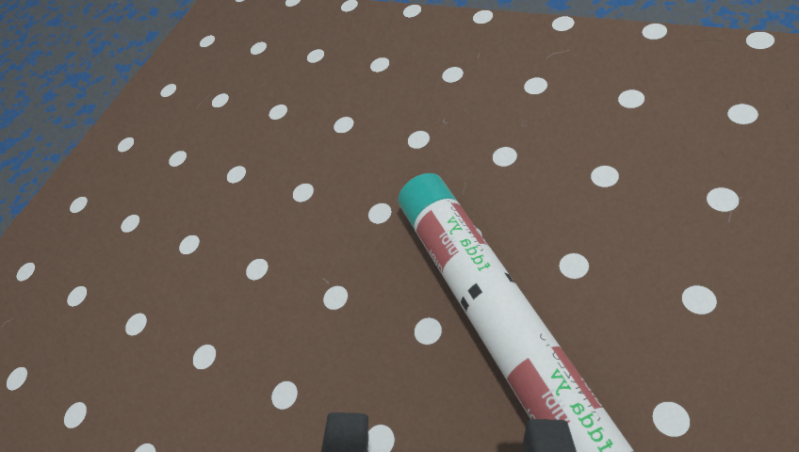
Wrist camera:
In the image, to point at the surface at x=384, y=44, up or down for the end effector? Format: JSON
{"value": "up"}
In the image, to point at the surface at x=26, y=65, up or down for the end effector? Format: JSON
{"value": "up"}
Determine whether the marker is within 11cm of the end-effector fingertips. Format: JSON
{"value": true}
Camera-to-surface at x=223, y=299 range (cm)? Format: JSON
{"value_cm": 20.7}
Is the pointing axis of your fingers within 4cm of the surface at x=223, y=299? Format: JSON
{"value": false}
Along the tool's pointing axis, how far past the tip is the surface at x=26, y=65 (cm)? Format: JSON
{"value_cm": 25.5}
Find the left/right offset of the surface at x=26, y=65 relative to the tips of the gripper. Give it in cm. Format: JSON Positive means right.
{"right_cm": -24.8}
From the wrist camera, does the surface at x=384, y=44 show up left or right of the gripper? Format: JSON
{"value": "left"}
